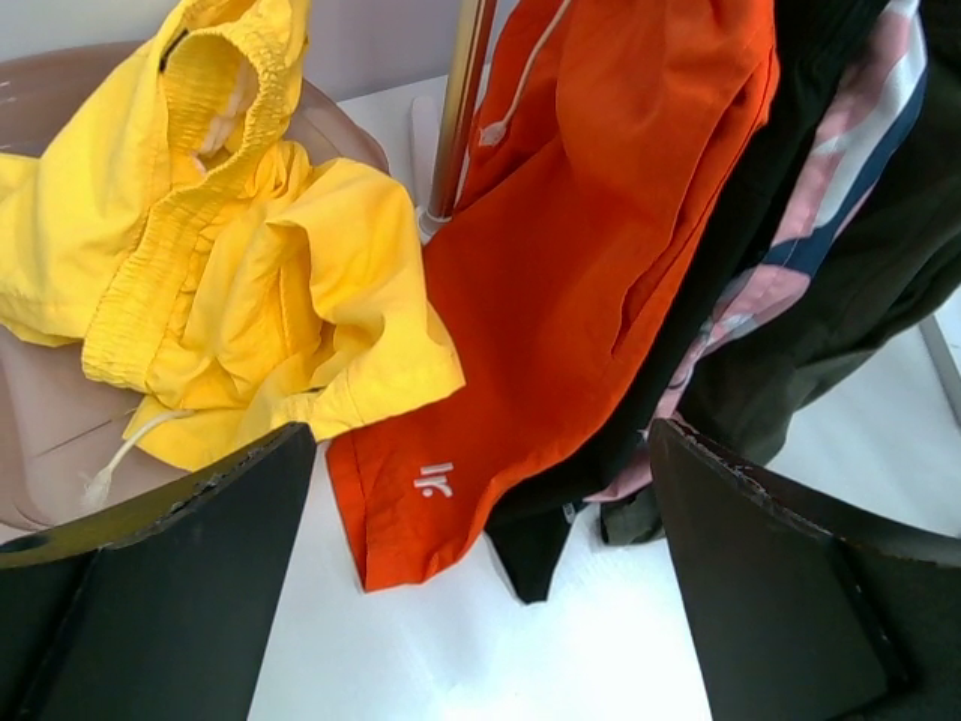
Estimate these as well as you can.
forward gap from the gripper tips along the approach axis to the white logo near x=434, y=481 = 5.2 in
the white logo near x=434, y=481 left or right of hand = left
